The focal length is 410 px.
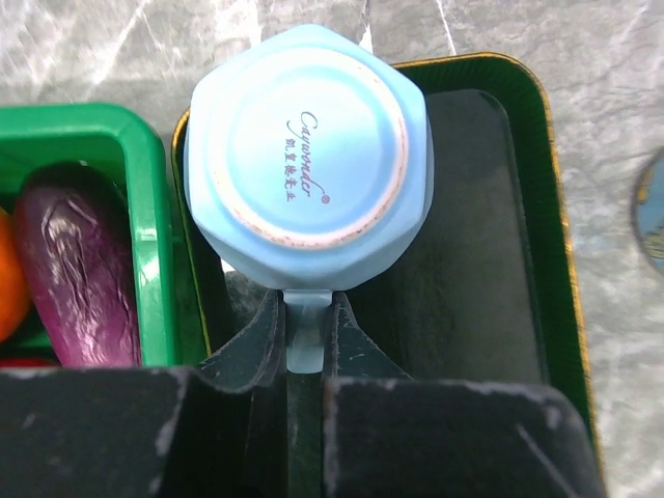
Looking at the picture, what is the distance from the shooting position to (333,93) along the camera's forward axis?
0.105 m

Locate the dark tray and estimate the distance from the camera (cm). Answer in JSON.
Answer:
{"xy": [467, 259], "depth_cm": 21.7}

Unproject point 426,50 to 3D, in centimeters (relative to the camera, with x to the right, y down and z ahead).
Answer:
(5.1, -10.8, 21.6)

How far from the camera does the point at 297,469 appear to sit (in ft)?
0.275

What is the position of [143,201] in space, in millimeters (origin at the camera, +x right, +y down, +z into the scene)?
(-67, -18, 145)

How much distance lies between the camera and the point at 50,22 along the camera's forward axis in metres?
0.199

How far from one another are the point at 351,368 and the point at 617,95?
0.242 m

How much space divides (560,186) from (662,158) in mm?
74

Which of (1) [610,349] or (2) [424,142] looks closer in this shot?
(2) [424,142]

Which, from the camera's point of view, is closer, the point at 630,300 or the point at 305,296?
the point at 305,296

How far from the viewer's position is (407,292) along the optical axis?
21.5cm

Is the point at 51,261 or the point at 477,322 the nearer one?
the point at 51,261

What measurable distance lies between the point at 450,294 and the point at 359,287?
0.162ft

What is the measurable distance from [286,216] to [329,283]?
0.024 meters

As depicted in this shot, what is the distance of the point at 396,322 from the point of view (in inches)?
8.44

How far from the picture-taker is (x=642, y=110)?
0.745 feet

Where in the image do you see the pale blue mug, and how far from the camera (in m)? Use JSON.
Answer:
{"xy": [308, 171], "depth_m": 0.104}

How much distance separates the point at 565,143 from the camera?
8.80 inches

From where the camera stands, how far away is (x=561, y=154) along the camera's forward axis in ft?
0.733
